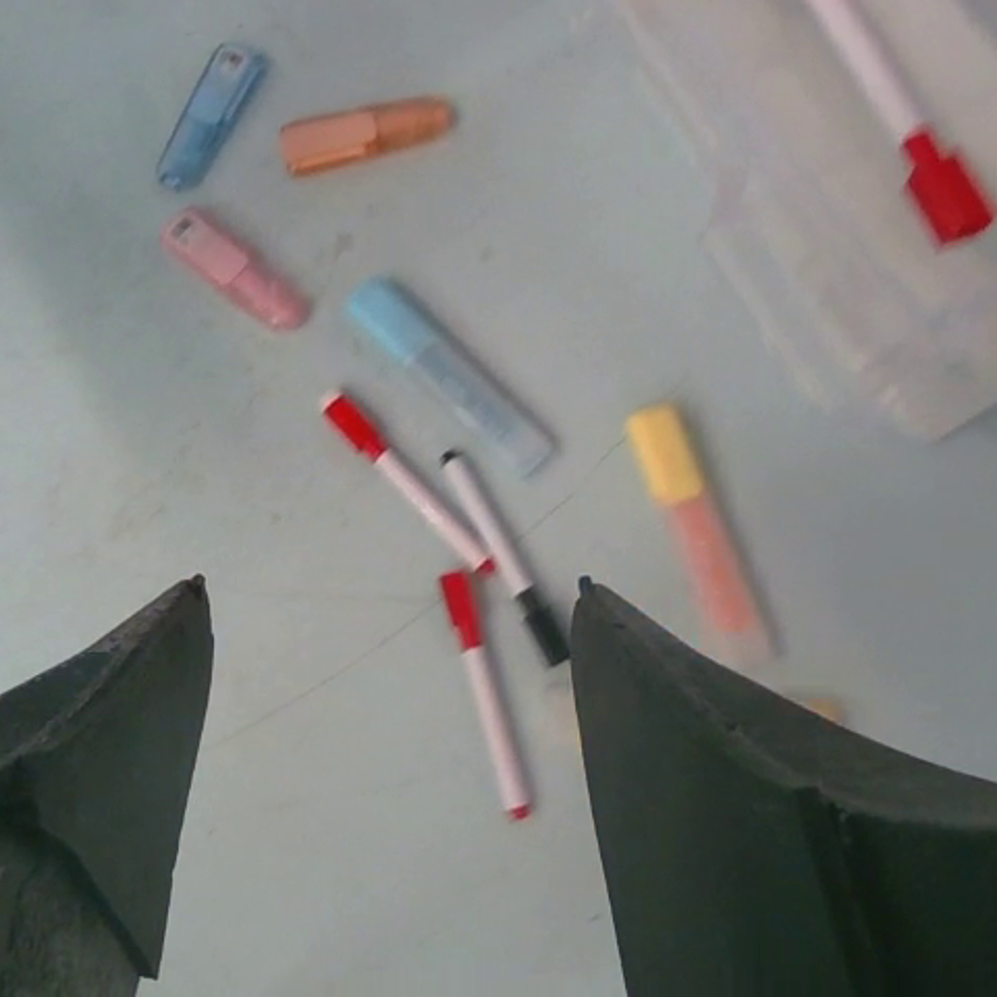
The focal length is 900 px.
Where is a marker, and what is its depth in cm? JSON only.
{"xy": [345, 416], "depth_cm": 40.6}
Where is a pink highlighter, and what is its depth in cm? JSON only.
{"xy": [206, 248], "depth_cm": 43.3}
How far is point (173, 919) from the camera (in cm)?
37.5
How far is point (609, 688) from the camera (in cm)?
12.1
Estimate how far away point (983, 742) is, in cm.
35.6
